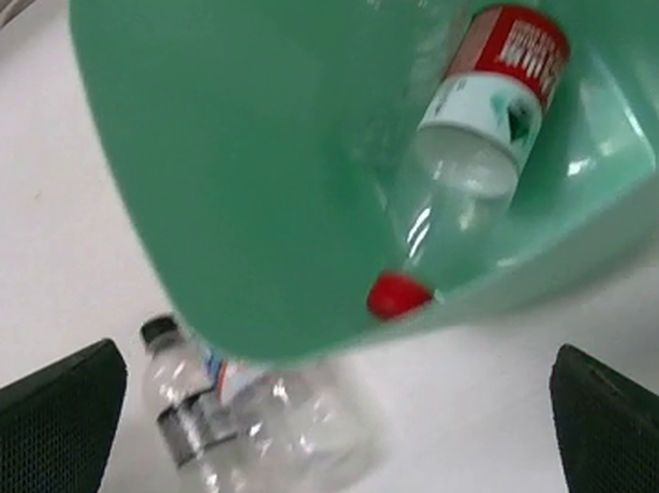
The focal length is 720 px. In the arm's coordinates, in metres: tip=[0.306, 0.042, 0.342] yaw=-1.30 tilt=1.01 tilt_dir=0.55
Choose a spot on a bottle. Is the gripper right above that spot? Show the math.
Bottle: at (408, 24)
Going straight down, the gripper lands at: (568, 339)
Gap right in the picture ≈ -0.075 m
Gap up in the picture ≈ 0.180 m
Picture right, in the arm's axes = (cos(yaw), sin(yaw)) = (cos(-1.30), sin(-1.30)) = (0.267, -0.964)
Picture up, in the arm's axes = (-sin(yaw), cos(yaw)) = (0.964, 0.267)
Move = gap right · picture right + gap up · picture up = -0.075 · (0.267, -0.964) + 0.180 · (0.964, 0.267) = (0.153, 0.120) m
Goal = tip + move = (0.306, 0.042) + (0.153, 0.120) = (0.459, 0.162) m
Distance to move = √(0.153² + 0.120²) = 0.194 m
Lined up (within 0.02 m)? 0.194 ≥ 0.02, so no
